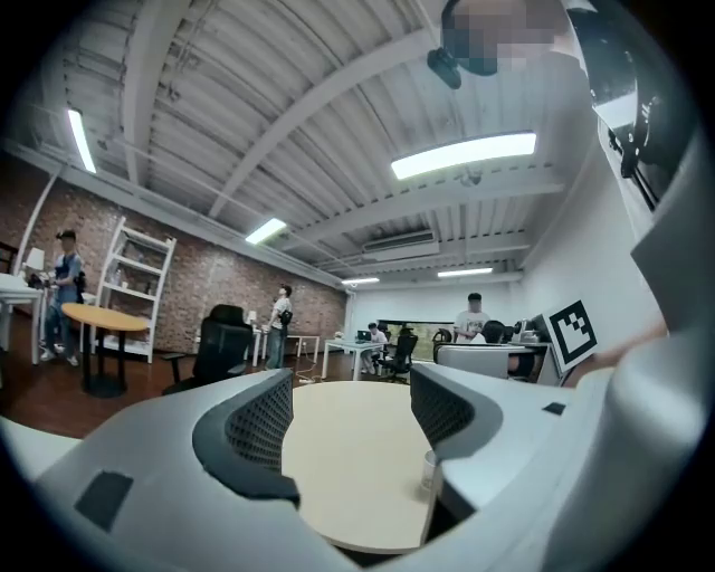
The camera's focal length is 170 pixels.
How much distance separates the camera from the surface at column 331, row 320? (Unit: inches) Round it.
The camera is 233 in from the surface at column 331, row 320.
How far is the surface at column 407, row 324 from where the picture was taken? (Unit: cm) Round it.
Somewhere near 521 cm.
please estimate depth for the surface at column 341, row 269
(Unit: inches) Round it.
Approximately 201 in.
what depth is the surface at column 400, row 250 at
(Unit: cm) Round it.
That's 331 cm.
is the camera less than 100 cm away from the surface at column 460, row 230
no
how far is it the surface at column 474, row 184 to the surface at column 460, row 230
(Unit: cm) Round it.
195 cm or so.
